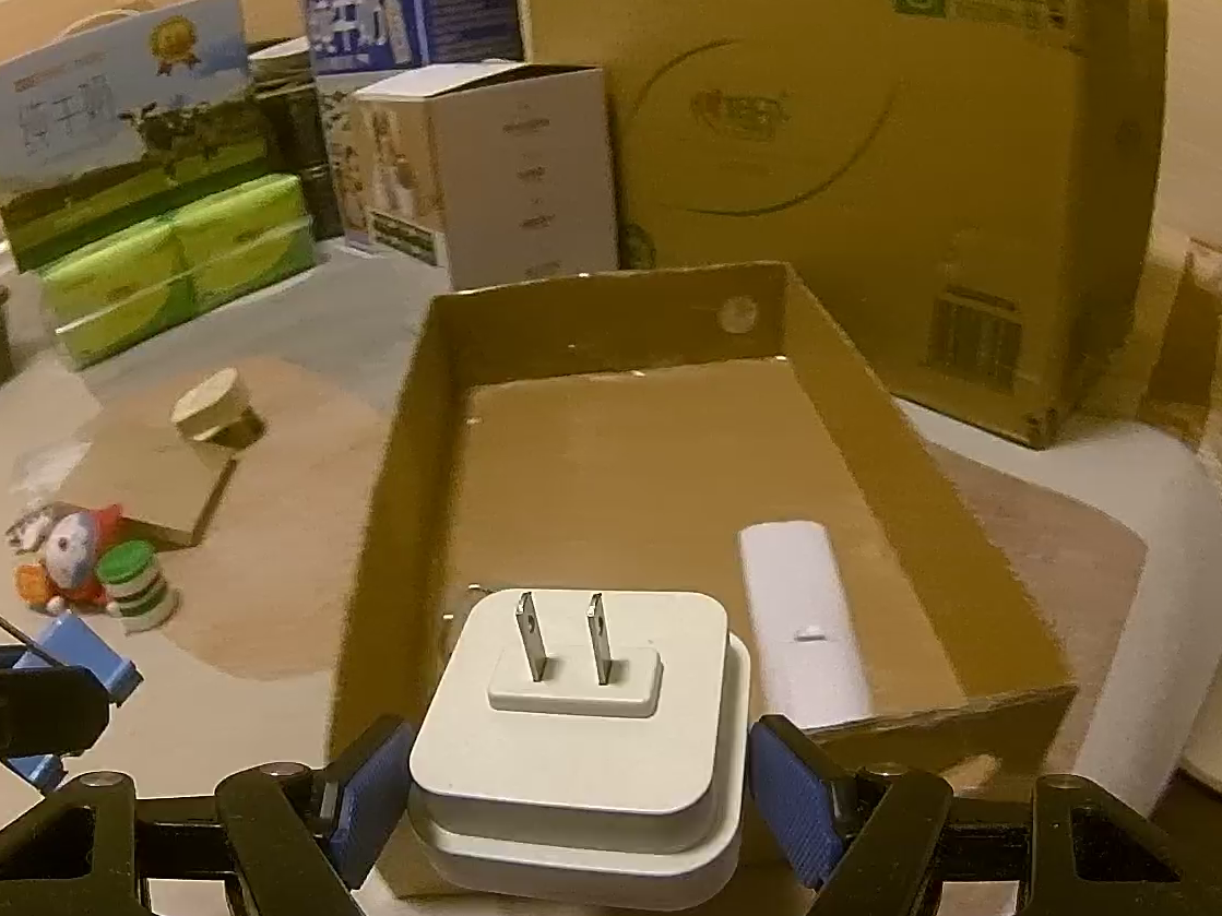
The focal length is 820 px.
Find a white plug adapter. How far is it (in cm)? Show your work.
Location: (577, 740)
Edge pixels: (419, 731), (745, 756)
Span in pixels = √((745 − 419)² + (756 − 731)²) = 327 px
True span ≈ 5.2 cm
Distance = focal length × true span / span in pixels = 820 × 5.2 / 327 = 13.0 cm
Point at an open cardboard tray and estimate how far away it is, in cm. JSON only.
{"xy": [867, 400], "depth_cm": 35.0}
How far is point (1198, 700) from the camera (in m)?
0.317
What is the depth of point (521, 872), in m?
0.118
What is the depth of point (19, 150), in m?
0.529
